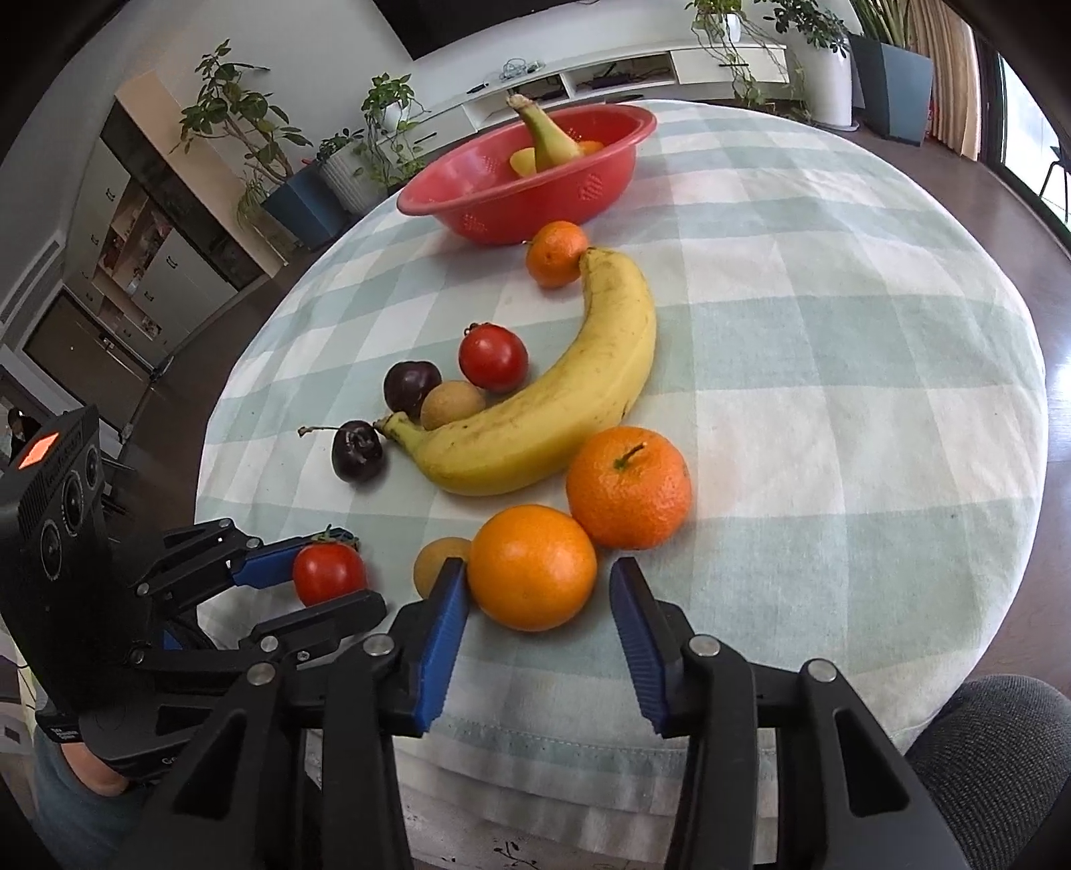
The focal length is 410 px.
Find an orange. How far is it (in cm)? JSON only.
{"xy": [533, 567], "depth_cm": 10.4}
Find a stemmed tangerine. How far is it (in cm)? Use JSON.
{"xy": [630, 487], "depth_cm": 11.1}
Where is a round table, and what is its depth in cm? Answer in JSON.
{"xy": [837, 335], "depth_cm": 13.5}
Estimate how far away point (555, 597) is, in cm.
10.3
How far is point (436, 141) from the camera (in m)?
1.522
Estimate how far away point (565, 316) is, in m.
0.198
